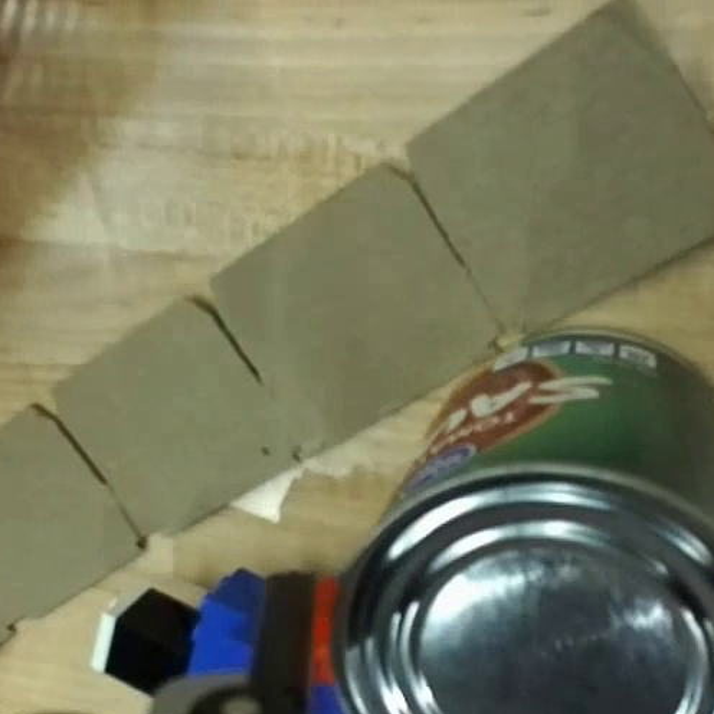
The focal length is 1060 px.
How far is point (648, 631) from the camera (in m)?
0.148
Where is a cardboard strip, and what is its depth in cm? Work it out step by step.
Position in the image: (577, 180)
Opposite edges: (455, 246), (695, 101)
Span in pixels = sqrt((695 - 455)^2 + (246 - 101)^2) = 280 px
True span: about 4.9 cm
Distance from the camera = focal length * true span / span in pixels = 1060 * 4.9 / 280 = 18.6 cm
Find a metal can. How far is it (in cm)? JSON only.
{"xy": [565, 662], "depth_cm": 15.4}
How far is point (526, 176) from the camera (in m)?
0.195
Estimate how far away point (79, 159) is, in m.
0.222
